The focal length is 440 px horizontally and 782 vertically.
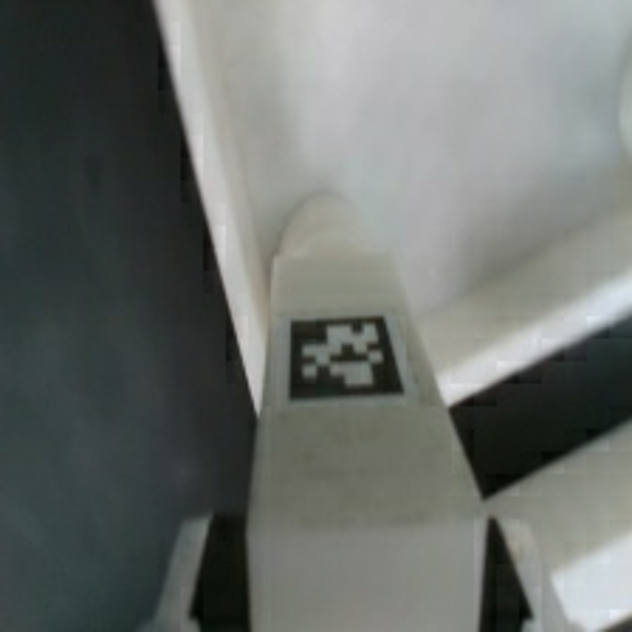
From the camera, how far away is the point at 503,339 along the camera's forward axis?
0.14 metres

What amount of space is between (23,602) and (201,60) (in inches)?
5.93

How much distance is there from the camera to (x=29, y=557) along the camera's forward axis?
0.574 ft

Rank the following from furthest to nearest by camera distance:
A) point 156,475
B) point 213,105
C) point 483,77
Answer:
point 156,475, point 483,77, point 213,105

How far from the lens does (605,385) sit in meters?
0.17

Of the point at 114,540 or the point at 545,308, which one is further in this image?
the point at 114,540

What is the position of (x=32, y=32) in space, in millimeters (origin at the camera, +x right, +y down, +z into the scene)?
(-87, -47, 135)

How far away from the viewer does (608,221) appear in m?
0.15

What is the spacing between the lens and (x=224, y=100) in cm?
13.6

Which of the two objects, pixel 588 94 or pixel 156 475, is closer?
pixel 588 94

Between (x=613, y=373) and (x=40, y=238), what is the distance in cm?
20.6

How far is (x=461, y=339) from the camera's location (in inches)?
5.91

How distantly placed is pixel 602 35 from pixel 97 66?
158mm

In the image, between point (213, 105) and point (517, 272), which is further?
point (517, 272)

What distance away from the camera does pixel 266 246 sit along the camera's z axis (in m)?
0.15

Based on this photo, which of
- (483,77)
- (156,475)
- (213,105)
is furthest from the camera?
(156,475)

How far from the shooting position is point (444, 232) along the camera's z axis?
5.97 inches

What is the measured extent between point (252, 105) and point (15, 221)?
82mm

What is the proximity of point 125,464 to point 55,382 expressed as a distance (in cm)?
2.9

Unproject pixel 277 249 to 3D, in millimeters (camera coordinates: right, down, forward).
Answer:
(-14, -12, 150)

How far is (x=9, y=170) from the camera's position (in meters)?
0.14

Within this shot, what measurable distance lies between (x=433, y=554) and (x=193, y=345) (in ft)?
0.38

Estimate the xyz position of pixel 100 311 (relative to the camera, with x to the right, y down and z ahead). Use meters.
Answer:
(-0.076, 0.000, 0.155)
